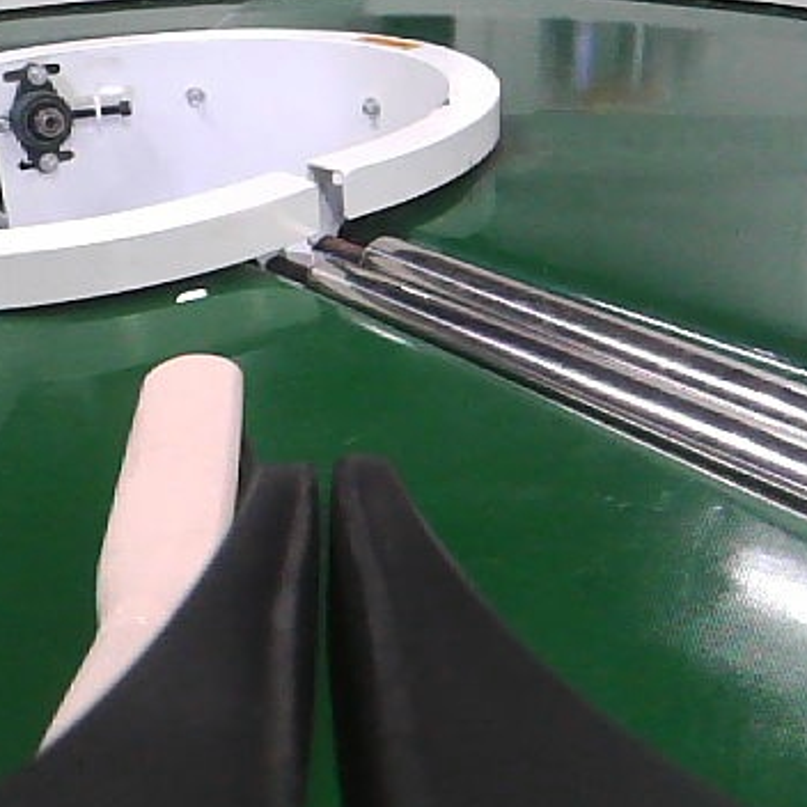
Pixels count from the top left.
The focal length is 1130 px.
How distant is the broom at (x=168, y=505) from the gripper fingertips?
A: 8.9 inches
B: 6.1 inches
C: 13.1 inches
A: 8.9 inches
